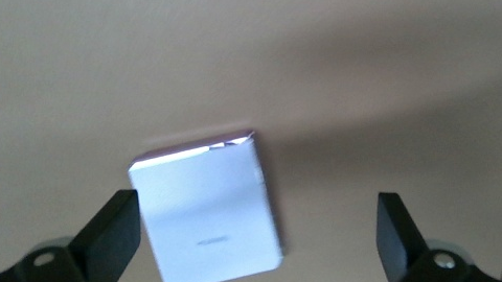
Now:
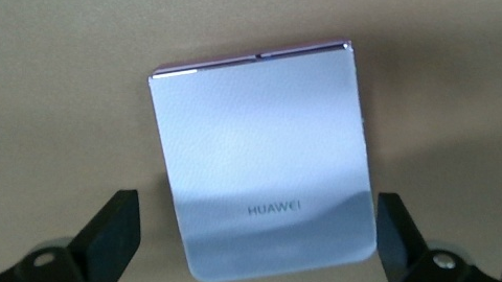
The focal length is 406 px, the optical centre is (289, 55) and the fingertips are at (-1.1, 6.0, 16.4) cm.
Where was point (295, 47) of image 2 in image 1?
[224, 139]
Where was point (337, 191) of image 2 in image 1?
[252, 229]
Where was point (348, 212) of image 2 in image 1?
[260, 241]
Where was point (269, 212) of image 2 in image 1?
[210, 243]
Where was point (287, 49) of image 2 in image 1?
[219, 142]
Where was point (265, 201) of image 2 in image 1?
[206, 236]
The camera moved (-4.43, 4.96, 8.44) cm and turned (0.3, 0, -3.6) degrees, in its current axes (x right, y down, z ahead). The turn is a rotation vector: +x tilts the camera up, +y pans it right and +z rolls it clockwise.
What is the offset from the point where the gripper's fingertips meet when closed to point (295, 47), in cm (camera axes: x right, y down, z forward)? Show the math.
Same point in image 1: (224, 139)
Lens distortion: small
With the camera's turn undone = (224, 139) rotated by (-0.3, 0, 3.6) degrees = (219, 137)
Disparity in y = 137 - 47 = 90 px
Pixels from centre = 137 - 55 = 82 px
Depth = (focal length * move down - pixels from centre * move ahead) / disparity = (406 * 4.96 - 82 * 8.44) / 90 = (2013.76 - 692.08) / 90 = 1321.68 / 90 = 14.7 cm
Right of the camera = (x - centre x) * depth / focal length = (295 - 289) * 14.7 / 406 = 0.2 cm
Down from the camera = (y - centre y) * depth / focal length = (47 - 55) * 14.7 / 406 = -0.3 cm
From the fingertips = (right, down, depth) - fingertips = (0.2, -0.3, 14.7) - (-1.1, 6.0, 16.4) = (1.3, -6.3, -1.7) cm
If I closed now, would that point be between the fingertips? no
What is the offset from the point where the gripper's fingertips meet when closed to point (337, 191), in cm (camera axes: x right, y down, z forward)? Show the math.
Same point in image 1: (252, 229)
Lens distortion: small
With the camera's turn undone = (252, 229) rotated by (-0.3, 0, 3.6) degrees = (241, 229)
Disparity in x = 241 - 337 = -96 px
Pixels from centre = 241 - 289 = -48 px
Depth = (focal length * move right - pixels from centre * move ahead) / disparity = (406 * (-4.43) - (-48) * 8.44) / (-96) = (-1798.58 - (-405.12)) / (-96) = -1393.46 / (-96) = 14.5 cm
Right of the camera = (x - centre x) * depth / focal length = (337 - 289) * 14.5 / 406 = 1.7 cm
Down from the camera = (y - centre y) * depth / focal length = (191 - 55) * 14.5 / 406 = 4.9 cm
From the fingertips = (right, down, depth) - fingertips = (1.7, 4.9, 14.5) - (-1.1, 6.0, 16.4) = (2.8, -1.1, -1.9) cm
If I closed now, would that point be between the fingertips? maybe
